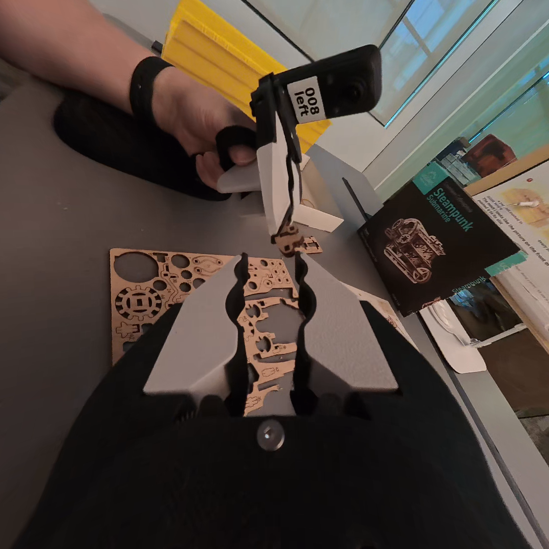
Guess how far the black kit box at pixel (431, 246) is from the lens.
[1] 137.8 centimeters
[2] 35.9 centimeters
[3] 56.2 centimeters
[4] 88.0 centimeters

2

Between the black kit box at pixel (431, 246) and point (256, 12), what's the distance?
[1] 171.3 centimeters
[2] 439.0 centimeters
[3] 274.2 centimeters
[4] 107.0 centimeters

3

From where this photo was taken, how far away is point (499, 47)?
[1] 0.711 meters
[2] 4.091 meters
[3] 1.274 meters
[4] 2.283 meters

4

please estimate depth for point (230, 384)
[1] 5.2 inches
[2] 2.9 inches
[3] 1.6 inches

2

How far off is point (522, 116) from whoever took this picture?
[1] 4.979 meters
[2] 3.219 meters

2

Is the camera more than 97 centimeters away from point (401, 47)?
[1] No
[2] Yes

2

